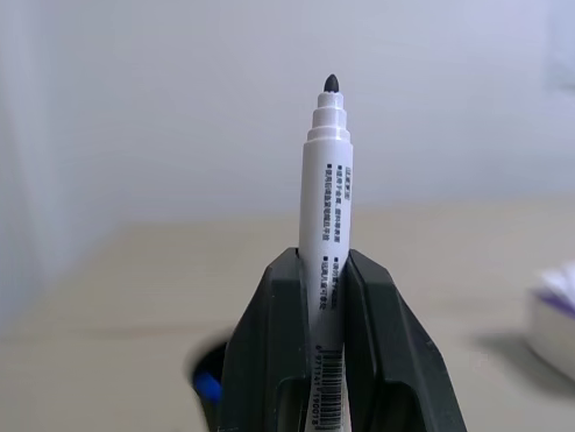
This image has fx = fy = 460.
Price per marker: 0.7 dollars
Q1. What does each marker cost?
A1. 0.7 dollars

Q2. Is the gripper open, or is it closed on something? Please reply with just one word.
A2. Closed

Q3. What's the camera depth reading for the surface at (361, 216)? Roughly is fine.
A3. 36 in.

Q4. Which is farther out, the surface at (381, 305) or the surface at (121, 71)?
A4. The surface at (121, 71).

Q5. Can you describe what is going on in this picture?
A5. A dark two-fingered gripper is holding a white marker upright, with its dark tip pointing up and printed text and a barcode along its barrel. Behind it, out of focus, are a pale tabletop and a plain light wall. A dark round object with a bit of blue sits behind the gripper, and a white object with some purple is at the right edge.

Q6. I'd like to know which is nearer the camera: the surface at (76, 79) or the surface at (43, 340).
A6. The surface at (43, 340).

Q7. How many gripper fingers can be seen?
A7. Two fingers

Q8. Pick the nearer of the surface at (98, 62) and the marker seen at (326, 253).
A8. The marker seen at (326, 253).

